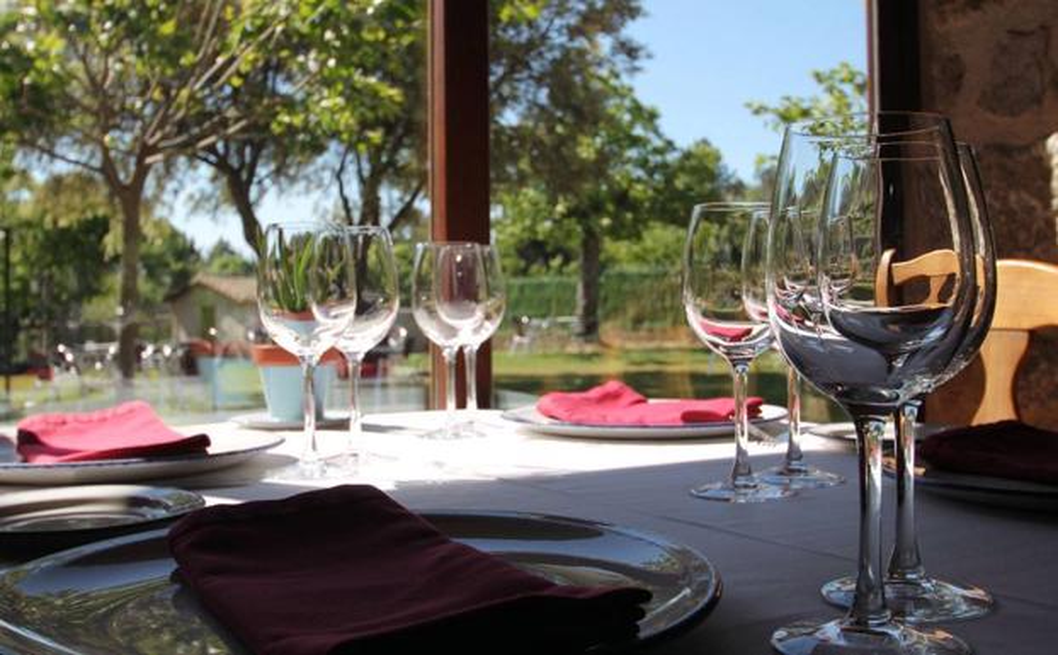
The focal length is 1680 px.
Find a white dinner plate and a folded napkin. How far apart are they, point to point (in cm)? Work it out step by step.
White dinner plate: at (635, 431), depth: about 150.2 cm
Folded napkin: at (635, 407), depth: about 160.5 cm
Difference in the image plane: about 1.8 cm
Depth difference = 160.5 - 150.2 = 10.3 cm
Straight-line distance = sqrt(difference in the image plane^2 + depth difference^2) = sqrt(1.8^2 + 10.3^2) = 10.5 cm
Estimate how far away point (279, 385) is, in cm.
168.6
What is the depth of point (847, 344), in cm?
93.5
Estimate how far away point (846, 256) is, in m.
0.933
